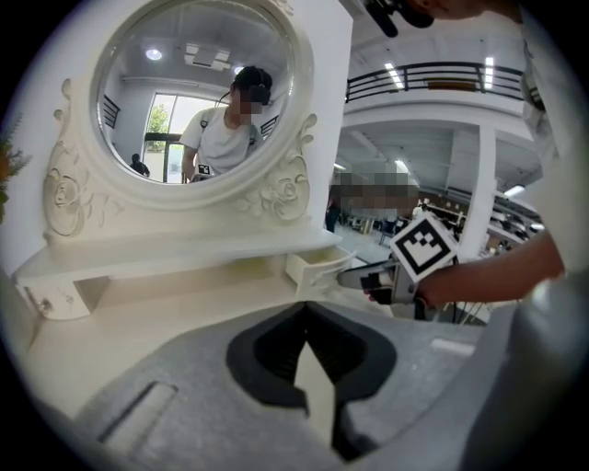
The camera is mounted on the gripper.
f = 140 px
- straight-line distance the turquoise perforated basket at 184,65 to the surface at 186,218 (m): Not found.
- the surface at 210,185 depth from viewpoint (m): 0.235
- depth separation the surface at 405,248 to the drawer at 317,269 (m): 0.101
